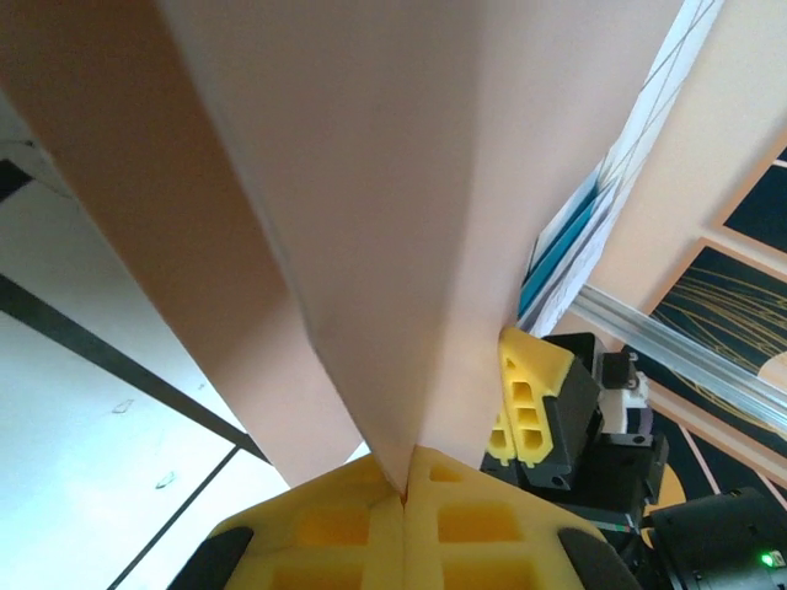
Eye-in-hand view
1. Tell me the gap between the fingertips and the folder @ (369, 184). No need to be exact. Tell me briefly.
The distance from the fingertips to the folder @ (369, 184) is 6 centimetres.
